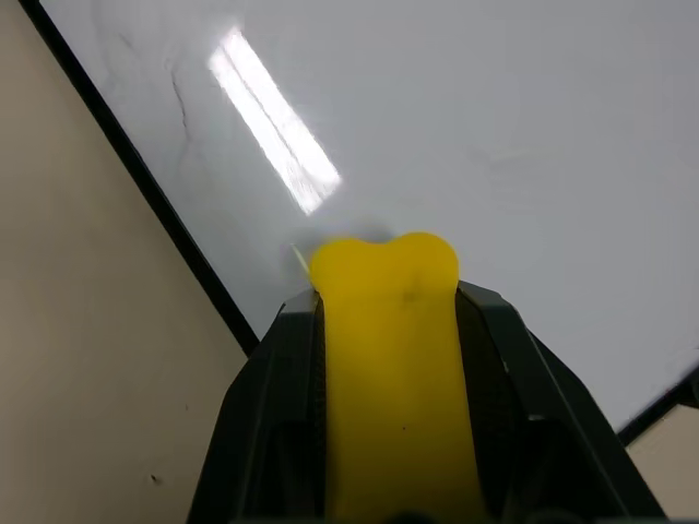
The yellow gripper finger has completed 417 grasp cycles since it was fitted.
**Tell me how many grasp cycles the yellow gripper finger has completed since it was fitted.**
It has completed 417 grasp cycles.

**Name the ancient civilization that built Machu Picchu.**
The Inca

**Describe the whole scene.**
A gripper with a yellow finger and black sides reaches over a glossy white surface that has a few faint grey veins or marks. A bright elongated reflection shines on the surface, which has a dark edge. Beyond that edge is a plain beige area.

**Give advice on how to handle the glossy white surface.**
Wipe it gently with a soft cloth and avoid scraping it with anything hard.

**how far is it the spot at (502, 329) to the point located at (388, 360)
Answer in a sentence.**
The vector from the spot at (502, 329) to the point located at (388, 360) has a length of 2.2 cm.

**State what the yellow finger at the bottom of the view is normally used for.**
Gripping and holding objects

